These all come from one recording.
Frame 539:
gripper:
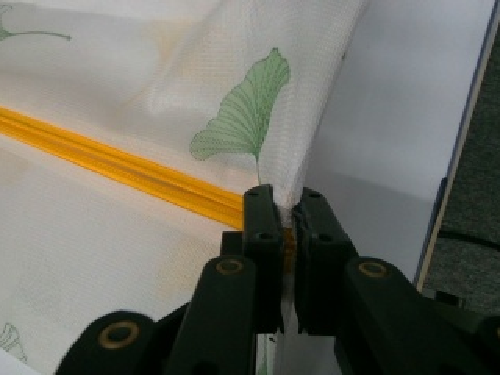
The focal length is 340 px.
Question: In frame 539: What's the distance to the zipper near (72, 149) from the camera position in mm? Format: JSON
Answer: {"result_mm": 145}

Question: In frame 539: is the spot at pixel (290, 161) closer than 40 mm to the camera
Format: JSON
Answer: {"result": false}

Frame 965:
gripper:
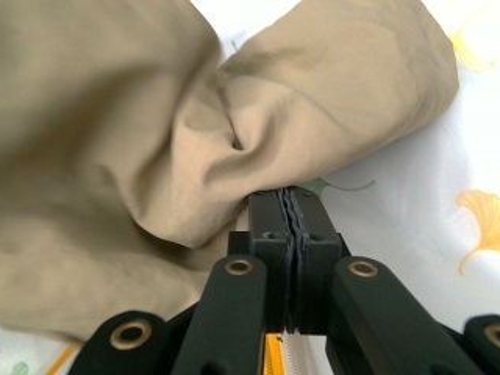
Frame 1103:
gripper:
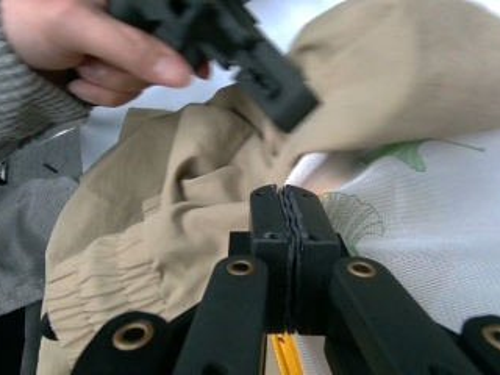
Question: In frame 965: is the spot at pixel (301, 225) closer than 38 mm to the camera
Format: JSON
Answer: {"result": false}

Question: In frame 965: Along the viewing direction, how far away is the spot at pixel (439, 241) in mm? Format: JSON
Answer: {"result_mm": 183}

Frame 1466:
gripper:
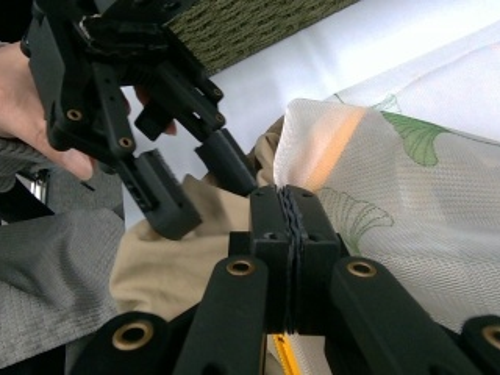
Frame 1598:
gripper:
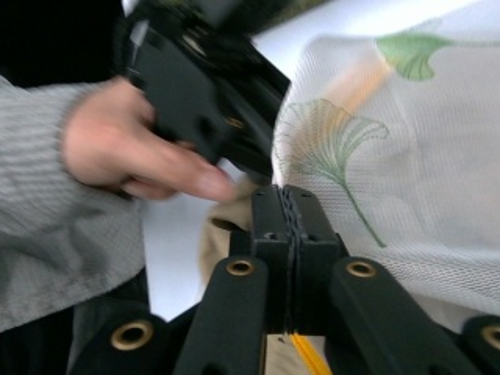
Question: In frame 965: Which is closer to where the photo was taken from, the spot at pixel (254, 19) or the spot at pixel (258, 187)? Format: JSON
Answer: {"result": "spot at pixel (258, 187)"}

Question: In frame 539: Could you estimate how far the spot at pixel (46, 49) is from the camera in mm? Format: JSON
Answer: {"result_mm": 166}

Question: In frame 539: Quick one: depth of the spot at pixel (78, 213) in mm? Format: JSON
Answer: {"result_mm": 143}

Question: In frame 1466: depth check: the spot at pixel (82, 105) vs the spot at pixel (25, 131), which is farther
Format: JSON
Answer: {"result": "spot at pixel (25, 131)"}

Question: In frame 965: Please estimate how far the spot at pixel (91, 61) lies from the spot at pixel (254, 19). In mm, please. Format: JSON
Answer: {"result_mm": 204}

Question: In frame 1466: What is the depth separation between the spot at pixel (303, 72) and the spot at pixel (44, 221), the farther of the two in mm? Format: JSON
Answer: {"result_mm": 188}

